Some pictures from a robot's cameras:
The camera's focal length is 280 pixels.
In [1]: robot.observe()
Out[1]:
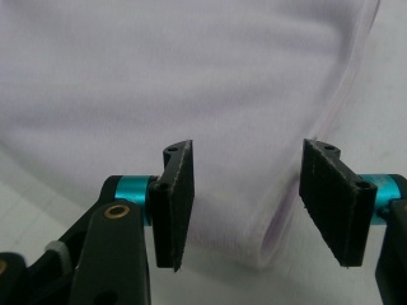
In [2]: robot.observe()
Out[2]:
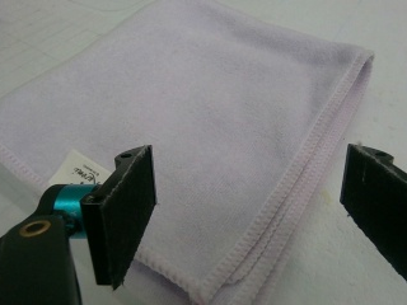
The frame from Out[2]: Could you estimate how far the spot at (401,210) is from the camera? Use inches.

2.6 in.

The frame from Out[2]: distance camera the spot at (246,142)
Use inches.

7.0 in.

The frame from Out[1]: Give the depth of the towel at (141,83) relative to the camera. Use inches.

7.5 in.

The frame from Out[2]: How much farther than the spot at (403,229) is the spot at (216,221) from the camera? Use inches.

3.2 in.

